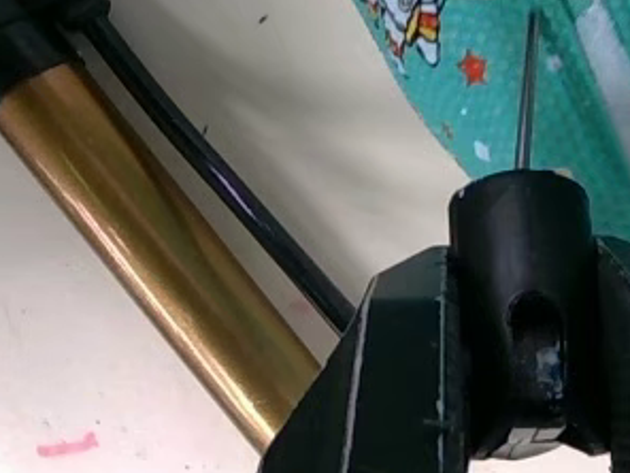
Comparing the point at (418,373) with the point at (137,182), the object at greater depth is the point at (137,182).
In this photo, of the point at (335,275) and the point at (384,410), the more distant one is the point at (335,275).
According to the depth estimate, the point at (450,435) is 6.7 cm from the camera.
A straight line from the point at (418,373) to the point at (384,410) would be 0.5 cm long.
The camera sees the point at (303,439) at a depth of 7.0 cm.
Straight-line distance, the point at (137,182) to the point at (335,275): 6.0 cm.
